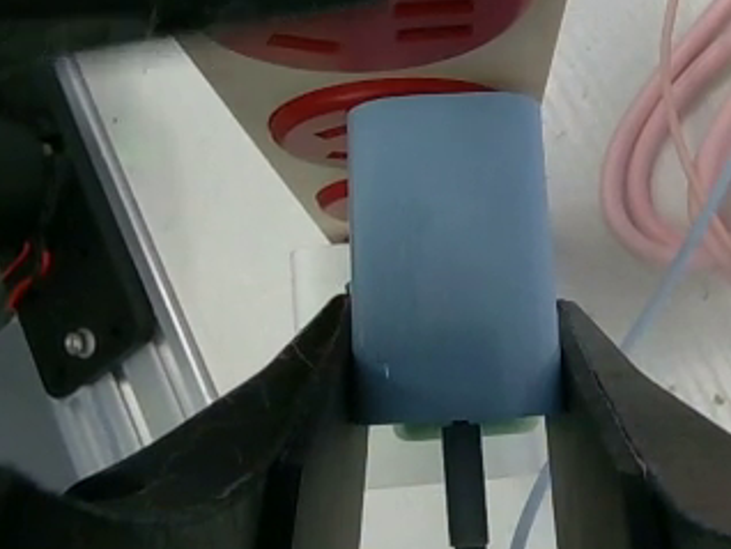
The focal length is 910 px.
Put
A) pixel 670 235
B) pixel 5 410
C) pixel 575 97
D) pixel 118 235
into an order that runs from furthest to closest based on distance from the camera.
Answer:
pixel 5 410, pixel 118 235, pixel 575 97, pixel 670 235

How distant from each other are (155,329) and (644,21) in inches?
9.77

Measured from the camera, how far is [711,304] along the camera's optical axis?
0.280m

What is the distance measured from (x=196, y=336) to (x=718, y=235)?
0.234m

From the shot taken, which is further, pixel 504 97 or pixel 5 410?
pixel 5 410

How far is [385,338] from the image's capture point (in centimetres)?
11.4

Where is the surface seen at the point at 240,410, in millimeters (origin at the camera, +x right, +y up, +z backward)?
(-13, -14, -101)

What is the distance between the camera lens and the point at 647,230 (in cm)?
28.1

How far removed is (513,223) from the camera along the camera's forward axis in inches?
4.43

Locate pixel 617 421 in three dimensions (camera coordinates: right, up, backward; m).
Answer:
(0.027, -0.016, -0.096)

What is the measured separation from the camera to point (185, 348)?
1.333 feet

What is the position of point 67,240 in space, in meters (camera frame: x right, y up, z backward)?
(-0.135, 0.016, -0.429)

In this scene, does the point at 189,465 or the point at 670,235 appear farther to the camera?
the point at 670,235

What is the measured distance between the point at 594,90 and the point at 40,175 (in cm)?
25.2

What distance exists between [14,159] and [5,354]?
0.367 ft

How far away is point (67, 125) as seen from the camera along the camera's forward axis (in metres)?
0.433

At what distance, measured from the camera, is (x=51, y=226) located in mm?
433

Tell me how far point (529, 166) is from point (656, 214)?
0.186m

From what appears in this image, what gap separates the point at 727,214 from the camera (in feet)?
0.895

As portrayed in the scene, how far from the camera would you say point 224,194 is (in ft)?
1.290

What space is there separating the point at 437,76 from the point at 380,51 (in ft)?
0.047

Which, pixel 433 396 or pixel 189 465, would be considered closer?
pixel 189 465

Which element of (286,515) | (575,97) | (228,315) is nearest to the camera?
(286,515)
